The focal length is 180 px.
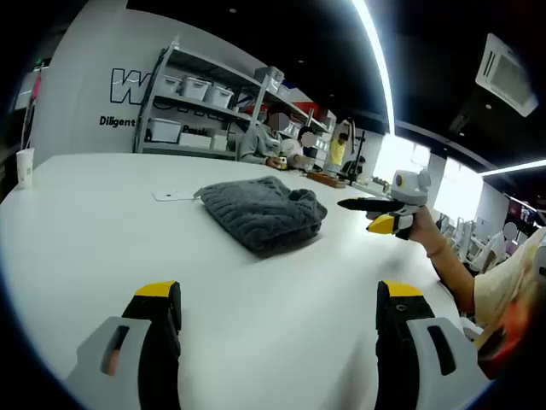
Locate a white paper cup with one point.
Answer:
[25,166]

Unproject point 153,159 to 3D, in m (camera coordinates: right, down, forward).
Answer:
(-0.532, -0.194, 0.629)

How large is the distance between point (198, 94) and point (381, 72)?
2.621m

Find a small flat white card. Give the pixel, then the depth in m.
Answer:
[175,195], 0.340 m

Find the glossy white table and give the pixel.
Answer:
[102, 248]

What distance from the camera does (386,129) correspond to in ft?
15.950

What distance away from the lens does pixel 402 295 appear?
0.257 ft

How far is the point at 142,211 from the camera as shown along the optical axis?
0.235 m

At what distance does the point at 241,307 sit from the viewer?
141 mm

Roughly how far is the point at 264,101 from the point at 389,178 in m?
4.610

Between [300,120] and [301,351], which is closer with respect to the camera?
[301,351]

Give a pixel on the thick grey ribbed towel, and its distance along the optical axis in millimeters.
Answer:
(263, 213), 274 millimeters

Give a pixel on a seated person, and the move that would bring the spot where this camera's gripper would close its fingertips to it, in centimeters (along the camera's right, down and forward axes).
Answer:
(264,141), offset (-10.7, -64.0, 150.0)

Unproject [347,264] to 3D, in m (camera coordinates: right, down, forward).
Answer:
(0.115, 0.097, 0.266)

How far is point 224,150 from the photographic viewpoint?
8.084ft

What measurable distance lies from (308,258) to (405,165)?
6297 millimetres

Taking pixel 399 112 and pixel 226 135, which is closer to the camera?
pixel 226 135

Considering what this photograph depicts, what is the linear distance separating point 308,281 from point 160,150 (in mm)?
2596

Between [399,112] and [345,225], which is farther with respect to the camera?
[399,112]

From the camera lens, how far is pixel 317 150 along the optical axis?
16.870 feet

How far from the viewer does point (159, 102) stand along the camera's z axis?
5.783 ft

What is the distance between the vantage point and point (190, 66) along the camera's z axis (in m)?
1.694
